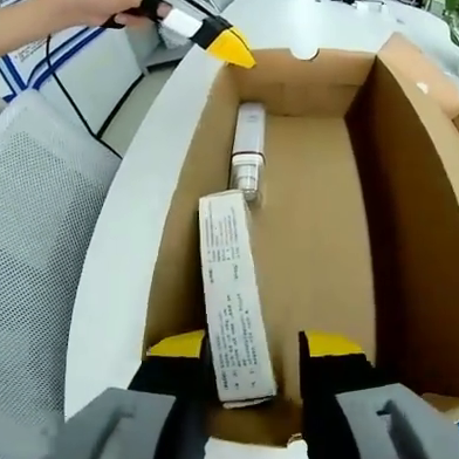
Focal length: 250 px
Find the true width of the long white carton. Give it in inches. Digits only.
1.1
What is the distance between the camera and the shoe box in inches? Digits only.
4.9
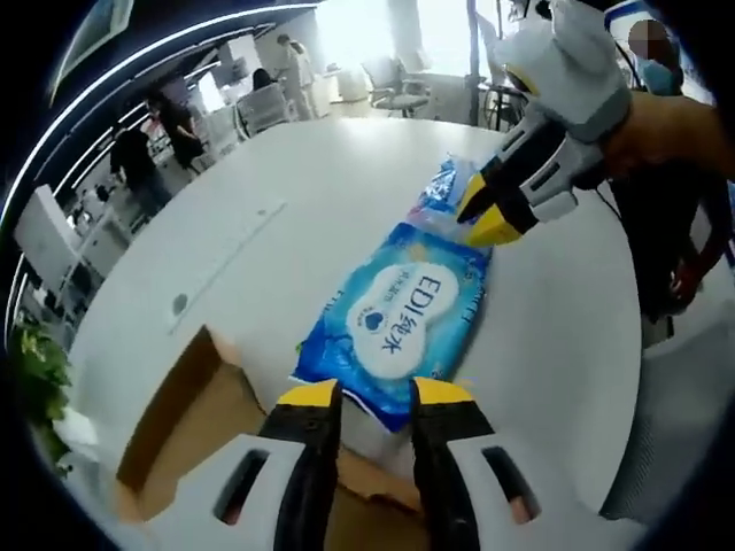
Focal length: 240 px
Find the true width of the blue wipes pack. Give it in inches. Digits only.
4.7
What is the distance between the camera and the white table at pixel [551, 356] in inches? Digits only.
6.9
